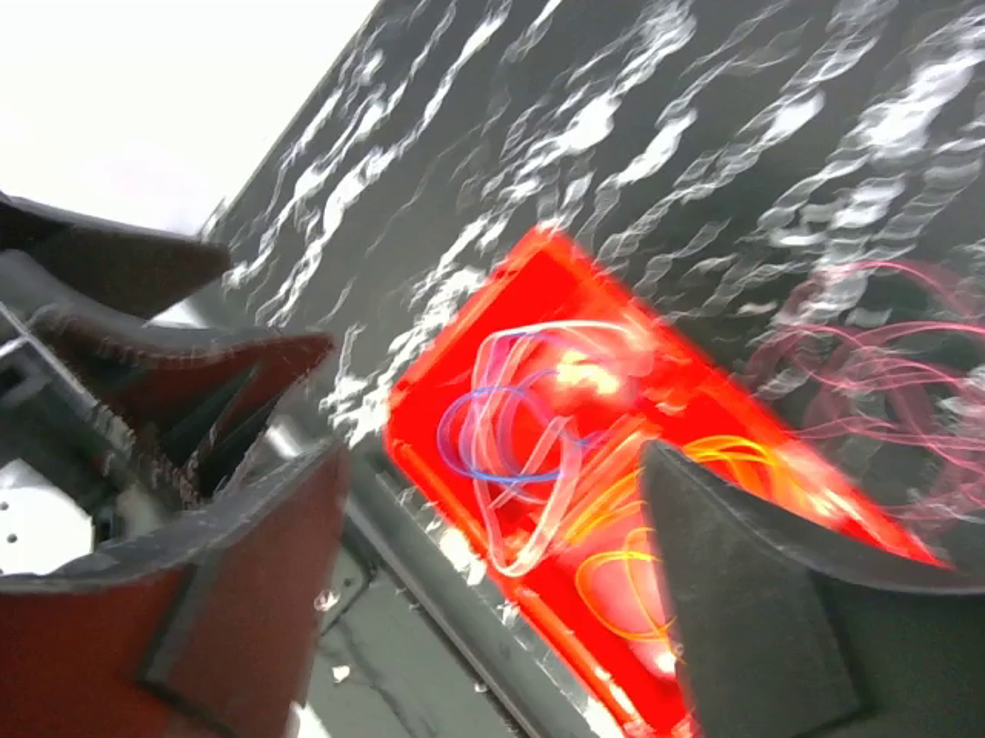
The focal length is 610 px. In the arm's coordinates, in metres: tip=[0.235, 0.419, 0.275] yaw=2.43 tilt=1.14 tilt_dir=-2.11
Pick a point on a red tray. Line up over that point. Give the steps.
Red tray: at (413, 434)
Spot straight below the gripper: (622, 487)
Error right in the picture ≈ -0.140 m
Error up in the picture ≈ 0.040 m
Picture right, in the arm's axes = (cos(yaw), sin(yaw)) = (cos(2.43), sin(2.43)) = (-0.757, 0.653)
Picture up, in the arm's axes = (-sin(yaw), cos(yaw)) = (-0.653, -0.757)
Move = error right · picture right + error up · picture up = -0.140 · (-0.757, 0.653) + 0.040 · (-0.653, -0.757) = (0.080, -0.122) m
Goal = tip + move = (0.235, 0.419) + (0.080, -0.122) = (0.315, 0.297) m
Length of the move = √(0.080² + (-0.122)²) = 0.146 m
Lined up before the move (within 0.02 m)? 0.146 ≥ 0.02, so no
